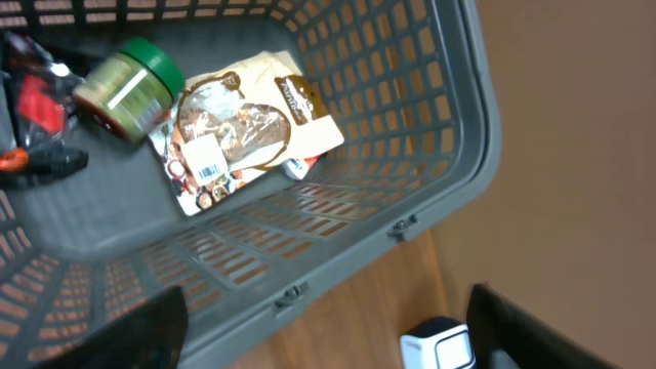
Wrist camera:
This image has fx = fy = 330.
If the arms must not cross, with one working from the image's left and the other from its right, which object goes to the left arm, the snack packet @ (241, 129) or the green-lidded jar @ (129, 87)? the green-lidded jar
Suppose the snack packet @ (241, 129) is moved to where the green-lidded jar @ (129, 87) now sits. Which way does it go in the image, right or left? left
